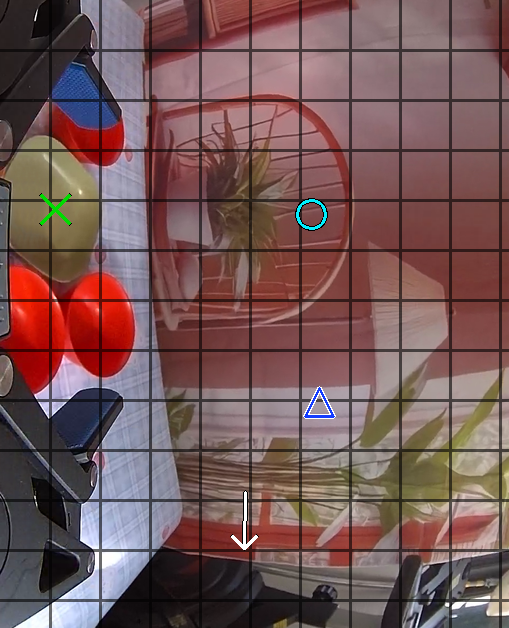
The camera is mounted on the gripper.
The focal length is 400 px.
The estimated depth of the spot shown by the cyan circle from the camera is 63 centimeters.
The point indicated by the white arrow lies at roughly 72 centimeters from the camera.
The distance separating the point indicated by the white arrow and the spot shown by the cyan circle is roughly 66 centimeters.
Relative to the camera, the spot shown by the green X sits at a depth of 41 centimeters.
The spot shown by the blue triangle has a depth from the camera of 66 centimeters.
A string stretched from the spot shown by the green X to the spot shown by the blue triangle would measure 50 centimeters.
